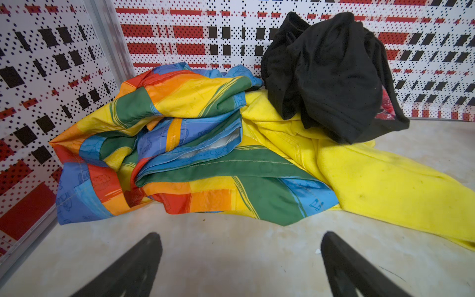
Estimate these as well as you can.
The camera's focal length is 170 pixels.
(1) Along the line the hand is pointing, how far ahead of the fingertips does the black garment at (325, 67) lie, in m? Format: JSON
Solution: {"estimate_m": 0.193}
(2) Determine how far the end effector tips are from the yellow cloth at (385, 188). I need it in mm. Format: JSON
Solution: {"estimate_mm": 237}
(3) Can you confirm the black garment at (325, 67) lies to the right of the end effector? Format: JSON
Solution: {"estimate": true}
